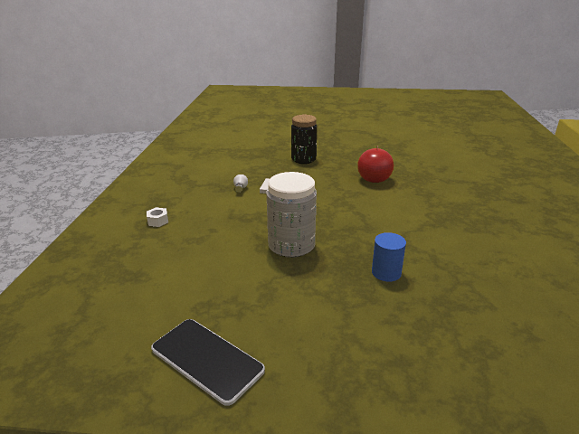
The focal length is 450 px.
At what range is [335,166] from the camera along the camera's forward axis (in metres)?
1.123

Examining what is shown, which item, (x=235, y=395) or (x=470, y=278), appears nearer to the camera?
(x=235, y=395)

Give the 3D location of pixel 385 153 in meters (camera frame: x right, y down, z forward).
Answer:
(0.216, -0.143, 1.011)

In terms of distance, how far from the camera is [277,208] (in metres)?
0.740

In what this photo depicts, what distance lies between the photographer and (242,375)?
21.94 inches

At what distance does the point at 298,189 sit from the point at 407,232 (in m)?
0.257

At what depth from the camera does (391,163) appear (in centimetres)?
100.8

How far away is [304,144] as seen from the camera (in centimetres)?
110.5

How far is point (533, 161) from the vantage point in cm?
114.5

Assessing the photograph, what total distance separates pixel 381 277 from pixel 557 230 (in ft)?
1.293

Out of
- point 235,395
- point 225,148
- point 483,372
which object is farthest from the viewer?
point 225,148

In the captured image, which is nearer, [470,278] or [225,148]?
[470,278]

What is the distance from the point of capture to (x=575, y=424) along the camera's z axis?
50.7 centimetres

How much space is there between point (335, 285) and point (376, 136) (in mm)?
698

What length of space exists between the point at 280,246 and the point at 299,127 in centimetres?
41.5

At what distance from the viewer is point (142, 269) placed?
2.491 feet

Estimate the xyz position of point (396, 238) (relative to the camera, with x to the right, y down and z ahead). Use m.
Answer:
(0.172, 0.034, 0.724)

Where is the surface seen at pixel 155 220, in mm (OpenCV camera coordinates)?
(-260, 6, 872)

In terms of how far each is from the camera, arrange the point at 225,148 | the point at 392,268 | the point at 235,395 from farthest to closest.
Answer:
the point at 225,148 > the point at 392,268 > the point at 235,395

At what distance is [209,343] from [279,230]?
23.2cm

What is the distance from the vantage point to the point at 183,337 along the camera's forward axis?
613mm

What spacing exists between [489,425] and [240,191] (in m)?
0.652

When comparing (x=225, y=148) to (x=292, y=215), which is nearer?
(x=292, y=215)
